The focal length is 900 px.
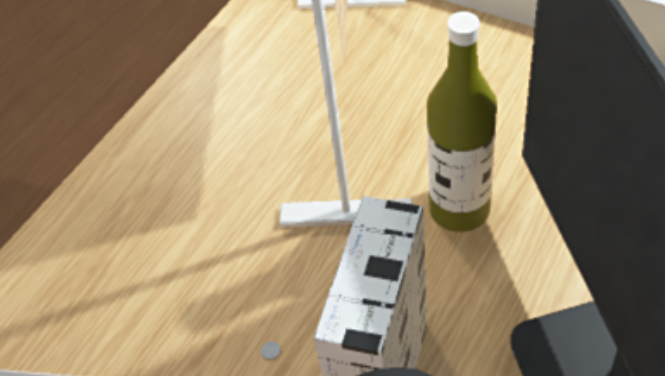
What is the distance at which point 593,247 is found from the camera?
870mm

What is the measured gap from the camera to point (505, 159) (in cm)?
113.8

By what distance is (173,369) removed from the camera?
39.66 inches

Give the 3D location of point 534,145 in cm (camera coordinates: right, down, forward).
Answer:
(22.2, -4.6, 97.5)

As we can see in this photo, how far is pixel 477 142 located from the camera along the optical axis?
95.1 cm

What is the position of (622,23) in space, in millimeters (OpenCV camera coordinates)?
(223, -127, 674)

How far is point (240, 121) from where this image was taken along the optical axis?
122.1cm

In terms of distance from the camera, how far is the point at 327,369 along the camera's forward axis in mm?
802

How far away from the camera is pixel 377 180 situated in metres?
1.138

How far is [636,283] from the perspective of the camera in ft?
2.565

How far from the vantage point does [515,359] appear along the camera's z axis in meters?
0.967

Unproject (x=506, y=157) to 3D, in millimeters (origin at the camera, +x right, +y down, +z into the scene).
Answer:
(223, -38, 1140)
